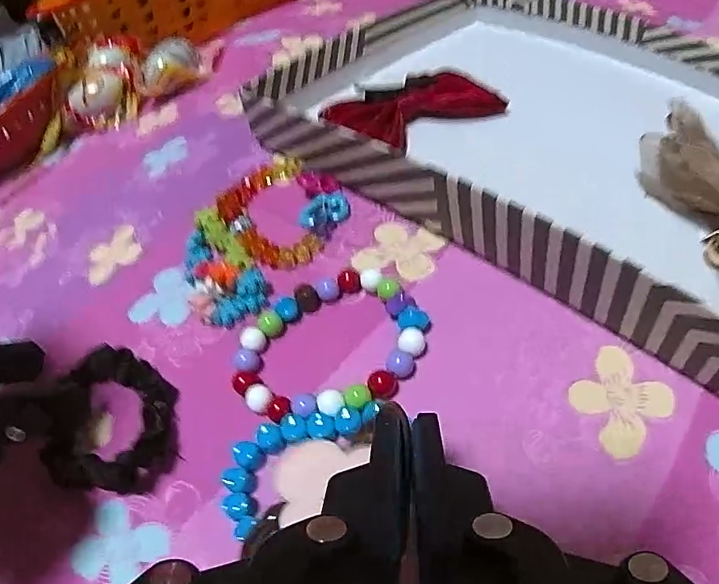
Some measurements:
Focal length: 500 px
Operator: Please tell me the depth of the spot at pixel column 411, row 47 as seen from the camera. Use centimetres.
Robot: Somewhere near 33.5 centimetres.
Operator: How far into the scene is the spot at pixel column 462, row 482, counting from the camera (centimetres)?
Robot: Estimated at 9.0 centimetres.
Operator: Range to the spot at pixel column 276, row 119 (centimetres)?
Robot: I'd say 24.8 centimetres.
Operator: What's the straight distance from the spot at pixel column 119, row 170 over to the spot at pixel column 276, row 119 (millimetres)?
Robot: About 143 millimetres.
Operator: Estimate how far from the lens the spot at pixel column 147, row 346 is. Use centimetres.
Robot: 20.2 centimetres.
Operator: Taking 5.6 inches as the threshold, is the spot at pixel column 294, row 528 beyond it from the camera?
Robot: No.
